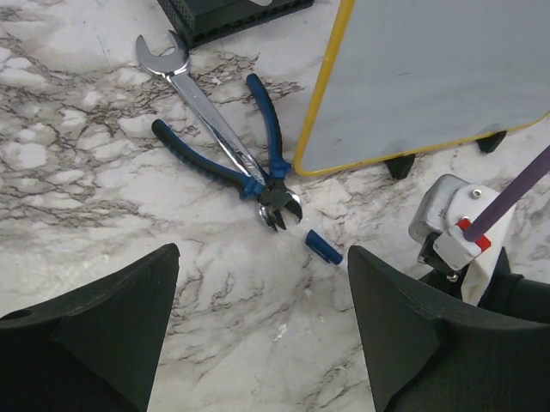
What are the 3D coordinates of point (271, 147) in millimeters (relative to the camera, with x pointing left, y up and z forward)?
(5, 58, 310)

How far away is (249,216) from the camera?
1.028ft

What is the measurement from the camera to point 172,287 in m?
0.139

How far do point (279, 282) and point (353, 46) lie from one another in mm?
203

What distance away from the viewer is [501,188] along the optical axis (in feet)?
1.361

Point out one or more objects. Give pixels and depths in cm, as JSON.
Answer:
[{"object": "steel wrench", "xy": [197, 93], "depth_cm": 31.4}]

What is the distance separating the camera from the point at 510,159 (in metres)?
0.429

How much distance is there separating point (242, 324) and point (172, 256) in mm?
176

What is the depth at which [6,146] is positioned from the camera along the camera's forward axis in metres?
0.265

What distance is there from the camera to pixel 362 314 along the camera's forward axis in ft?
0.408

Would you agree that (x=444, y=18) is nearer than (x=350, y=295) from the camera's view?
Yes

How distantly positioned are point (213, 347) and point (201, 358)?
0.013 metres

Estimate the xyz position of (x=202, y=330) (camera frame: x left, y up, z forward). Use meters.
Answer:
(0.064, -0.102, 0.284)

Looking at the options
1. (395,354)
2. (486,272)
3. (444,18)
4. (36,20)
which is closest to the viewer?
(395,354)

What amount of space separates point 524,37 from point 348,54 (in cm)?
16.4

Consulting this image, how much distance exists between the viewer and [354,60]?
0.216 metres

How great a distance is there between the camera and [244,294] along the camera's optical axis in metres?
0.299

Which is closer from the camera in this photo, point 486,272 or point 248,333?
point 486,272
